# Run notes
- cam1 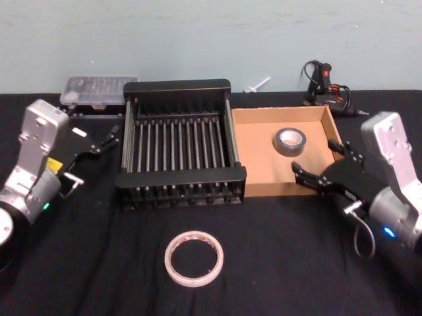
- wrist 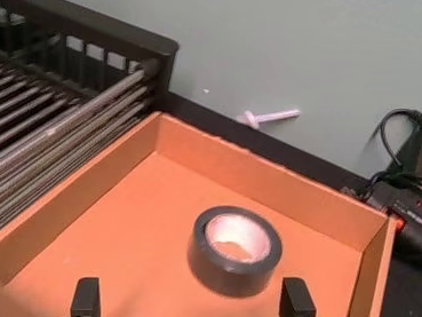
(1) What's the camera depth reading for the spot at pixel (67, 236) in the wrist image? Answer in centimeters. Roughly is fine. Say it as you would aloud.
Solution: thirty centimetres
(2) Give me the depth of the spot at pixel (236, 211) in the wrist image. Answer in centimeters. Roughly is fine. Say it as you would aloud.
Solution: thirty-two centimetres
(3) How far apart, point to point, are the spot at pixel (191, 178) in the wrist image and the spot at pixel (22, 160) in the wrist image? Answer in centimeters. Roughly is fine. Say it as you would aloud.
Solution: sixteen centimetres
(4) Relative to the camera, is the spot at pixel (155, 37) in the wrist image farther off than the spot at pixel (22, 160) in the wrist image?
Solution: yes
